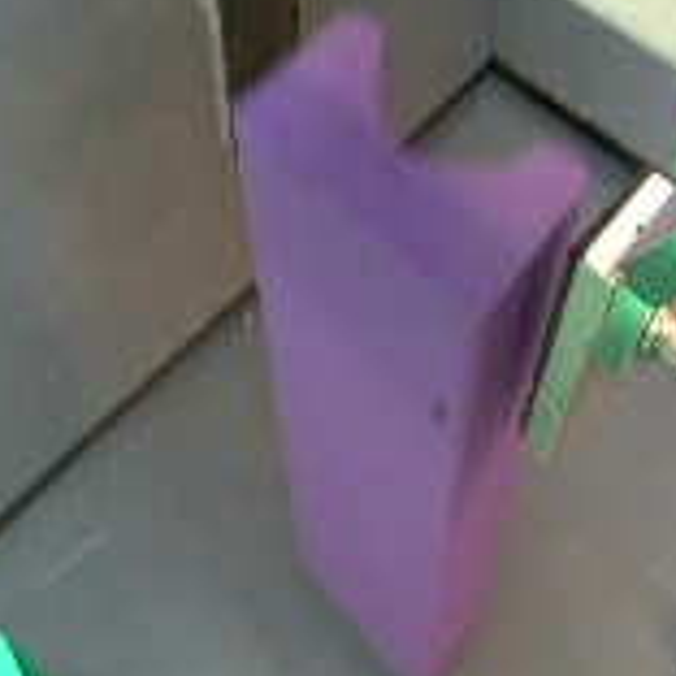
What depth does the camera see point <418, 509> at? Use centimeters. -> Around 15.2 cm.
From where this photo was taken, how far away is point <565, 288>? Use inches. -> 4.5 in from the camera.
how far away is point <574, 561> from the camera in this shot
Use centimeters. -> About 24.3 cm from the camera.
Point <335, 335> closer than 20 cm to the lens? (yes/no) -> yes
